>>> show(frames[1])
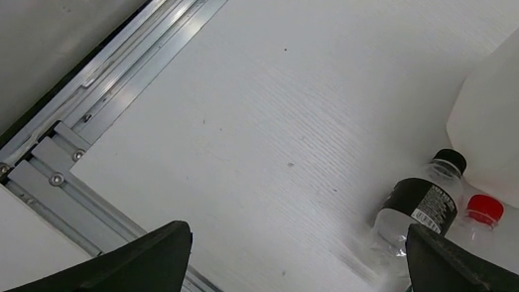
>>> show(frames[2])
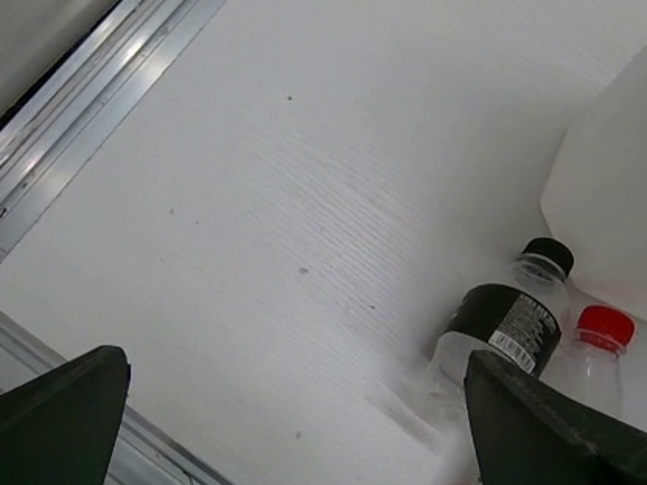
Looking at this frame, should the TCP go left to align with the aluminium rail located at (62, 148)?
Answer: Yes.
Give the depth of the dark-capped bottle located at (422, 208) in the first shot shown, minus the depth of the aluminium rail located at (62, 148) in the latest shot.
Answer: -8 cm.
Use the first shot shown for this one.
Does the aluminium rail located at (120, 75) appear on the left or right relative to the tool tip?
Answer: Left.
